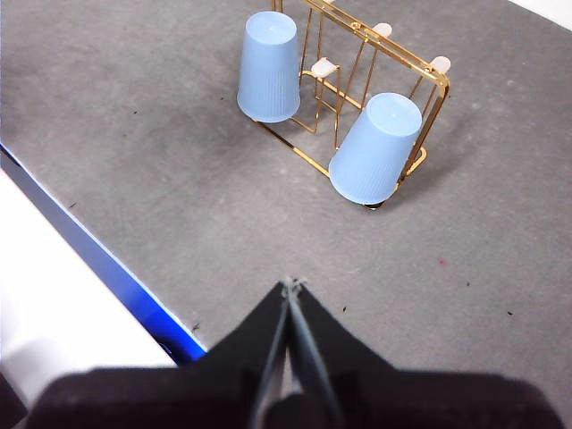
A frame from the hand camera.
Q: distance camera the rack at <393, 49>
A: 409 mm.
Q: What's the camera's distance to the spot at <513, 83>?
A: 624 mm.
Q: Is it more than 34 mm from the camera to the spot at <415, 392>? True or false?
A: True.
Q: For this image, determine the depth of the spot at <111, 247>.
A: 462 mm.
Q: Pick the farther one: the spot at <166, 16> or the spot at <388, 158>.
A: The spot at <166, 16>.
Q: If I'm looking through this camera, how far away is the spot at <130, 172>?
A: 512 mm.
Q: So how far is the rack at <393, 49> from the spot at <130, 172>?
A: 343 mm.
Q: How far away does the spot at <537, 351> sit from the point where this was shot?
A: 436 mm.
